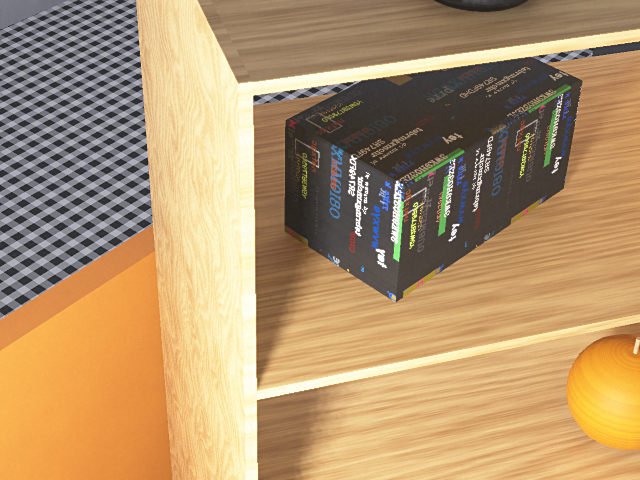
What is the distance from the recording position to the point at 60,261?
7.107ft

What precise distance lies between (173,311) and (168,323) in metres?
0.03

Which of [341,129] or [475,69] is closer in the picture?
[341,129]

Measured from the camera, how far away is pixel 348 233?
57.1 cm

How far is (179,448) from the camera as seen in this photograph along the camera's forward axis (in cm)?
79.2

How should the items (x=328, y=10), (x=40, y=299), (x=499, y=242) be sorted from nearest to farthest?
(x=328, y=10) < (x=499, y=242) < (x=40, y=299)

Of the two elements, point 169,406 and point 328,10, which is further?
point 169,406

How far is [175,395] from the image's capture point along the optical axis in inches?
30.11

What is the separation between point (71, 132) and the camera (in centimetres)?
248.6

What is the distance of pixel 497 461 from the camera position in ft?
2.28

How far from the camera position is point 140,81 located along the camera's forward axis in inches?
104.20

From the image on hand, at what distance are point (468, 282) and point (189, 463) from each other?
254mm

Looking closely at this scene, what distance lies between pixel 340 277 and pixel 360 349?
0.05 m

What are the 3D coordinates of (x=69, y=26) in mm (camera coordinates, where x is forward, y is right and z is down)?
(2829, -570, -486)

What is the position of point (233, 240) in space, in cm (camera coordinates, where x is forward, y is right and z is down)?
(48.6, -3.4, 0.0)

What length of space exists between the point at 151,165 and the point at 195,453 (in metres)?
0.17

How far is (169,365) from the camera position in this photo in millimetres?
769

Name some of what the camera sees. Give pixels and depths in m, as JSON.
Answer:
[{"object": "box", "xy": [426, 166], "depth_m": 0.540}]
